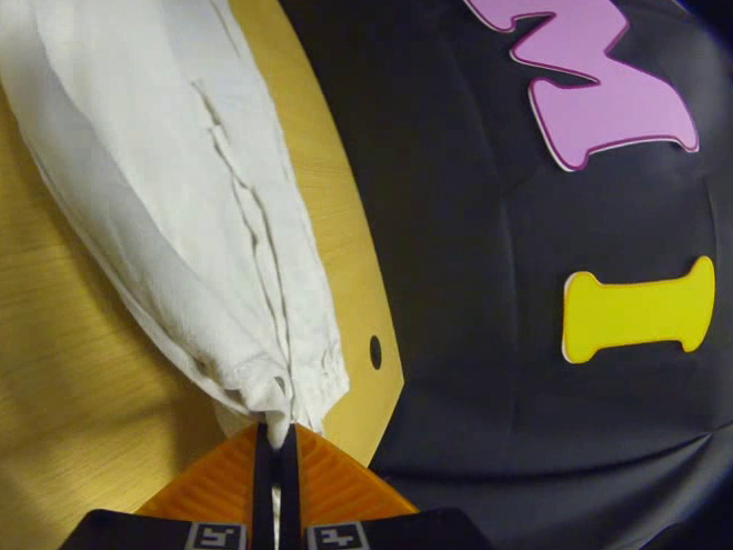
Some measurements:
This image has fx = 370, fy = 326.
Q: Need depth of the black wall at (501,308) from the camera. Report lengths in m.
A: Roughly 0.589 m from the viewpoint.
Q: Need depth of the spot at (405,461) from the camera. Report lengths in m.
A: Roughly 0.666 m from the viewpoint.
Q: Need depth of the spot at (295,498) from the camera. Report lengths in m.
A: Roughly 0.084 m from the viewpoint.
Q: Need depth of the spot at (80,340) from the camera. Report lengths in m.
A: Roughly 0.115 m from the viewpoint.
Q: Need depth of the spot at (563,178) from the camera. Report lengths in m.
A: Roughly 0.473 m from the viewpoint.
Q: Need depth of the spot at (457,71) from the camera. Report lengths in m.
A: Roughly 0.478 m from the viewpoint.
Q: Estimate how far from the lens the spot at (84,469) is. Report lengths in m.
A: 0.098 m or so.
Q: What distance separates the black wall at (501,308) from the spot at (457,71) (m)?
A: Around 0.444 m.
